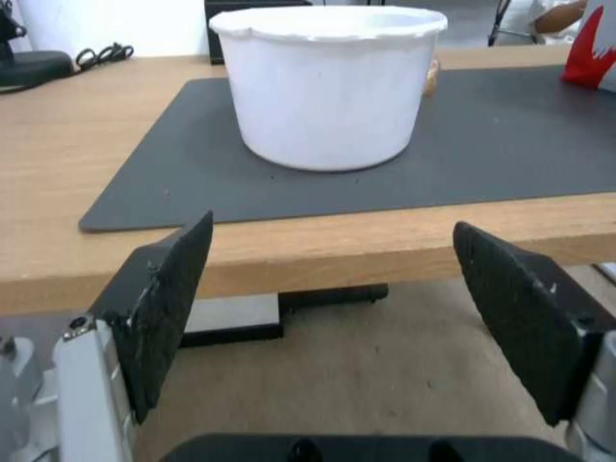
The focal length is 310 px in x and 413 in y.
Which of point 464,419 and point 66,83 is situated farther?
point 464,419

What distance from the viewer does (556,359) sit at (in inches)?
3.14

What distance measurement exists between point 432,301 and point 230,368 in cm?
84.7

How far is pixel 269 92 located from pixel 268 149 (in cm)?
4.6

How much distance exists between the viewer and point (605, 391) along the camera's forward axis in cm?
7.1

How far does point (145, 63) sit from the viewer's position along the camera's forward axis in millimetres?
691

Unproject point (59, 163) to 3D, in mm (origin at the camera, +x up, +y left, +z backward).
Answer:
(58, 273, -342)

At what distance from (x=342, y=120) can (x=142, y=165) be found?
213 millimetres

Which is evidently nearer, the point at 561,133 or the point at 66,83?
the point at 561,133

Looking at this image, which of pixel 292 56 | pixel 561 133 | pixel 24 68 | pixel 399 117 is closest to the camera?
pixel 292 56

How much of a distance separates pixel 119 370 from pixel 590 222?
1.115 ft

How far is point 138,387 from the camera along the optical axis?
0.266 ft

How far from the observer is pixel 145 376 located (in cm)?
8.3

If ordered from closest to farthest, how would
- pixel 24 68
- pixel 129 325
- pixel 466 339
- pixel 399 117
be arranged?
pixel 129 325
pixel 399 117
pixel 24 68
pixel 466 339

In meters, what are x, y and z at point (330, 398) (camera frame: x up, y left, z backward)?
(-0.406, -0.079, -1.026)

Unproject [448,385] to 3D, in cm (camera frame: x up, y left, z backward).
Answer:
(-38.8, -48.2, -105.8)

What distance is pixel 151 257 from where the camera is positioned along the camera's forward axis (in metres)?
0.10

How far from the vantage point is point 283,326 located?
4.027ft

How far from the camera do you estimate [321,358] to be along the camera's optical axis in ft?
3.71

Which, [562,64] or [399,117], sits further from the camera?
[562,64]

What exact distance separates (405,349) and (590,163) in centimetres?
91.8

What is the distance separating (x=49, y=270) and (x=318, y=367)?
969 mm

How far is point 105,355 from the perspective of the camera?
0.07m
